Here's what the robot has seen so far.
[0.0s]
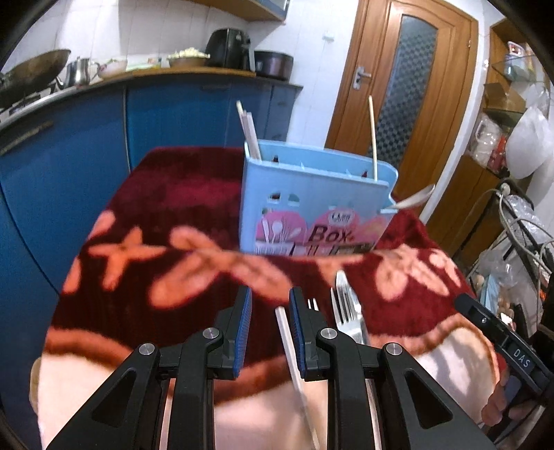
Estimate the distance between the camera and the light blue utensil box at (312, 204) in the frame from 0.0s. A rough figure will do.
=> The light blue utensil box at (312, 204) in the frame from 0.0s lies at roughly 198 mm from the camera.
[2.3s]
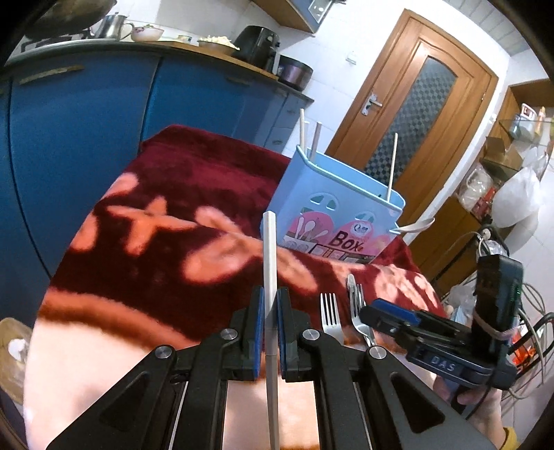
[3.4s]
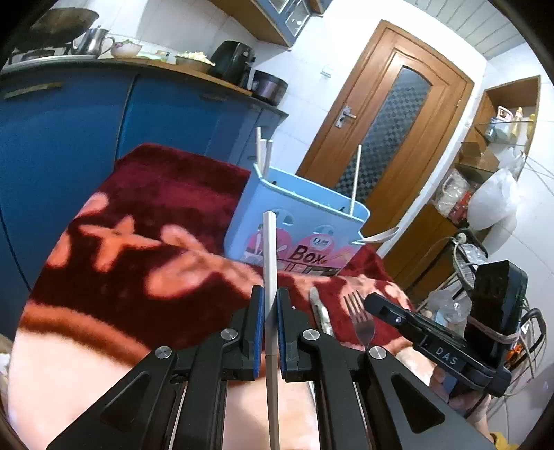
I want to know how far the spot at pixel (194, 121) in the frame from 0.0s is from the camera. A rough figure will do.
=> From where the picture was taken, the spot at pixel (194, 121) in the frame from 0.0s is about 639 mm away.
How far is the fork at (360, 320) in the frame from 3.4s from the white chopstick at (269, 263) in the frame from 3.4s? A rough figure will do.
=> Straight-line distance, the fork at (360, 320) in the frame from 3.4s to the white chopstick at (269, 263) in the frame from 3.4s: 209 mm.
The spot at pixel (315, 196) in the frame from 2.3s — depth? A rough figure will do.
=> Looking through the camera, the spot at pixel (315, 196) in the frame from 2.3s is about 214 mm away.
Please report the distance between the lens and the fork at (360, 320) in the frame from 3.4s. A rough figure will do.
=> The distance from the camera to the fork at (360, 320) in the frame from 3.4s is 261 mm.
